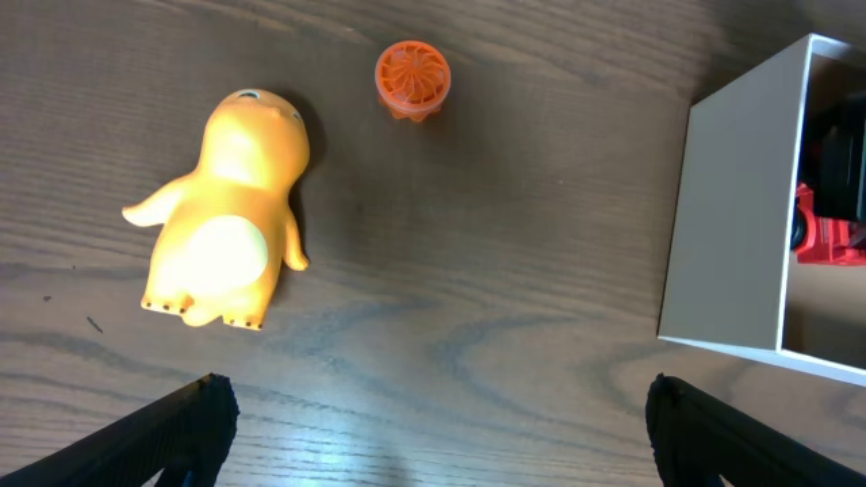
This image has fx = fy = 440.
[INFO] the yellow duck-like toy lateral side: left
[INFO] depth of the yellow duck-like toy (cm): 23
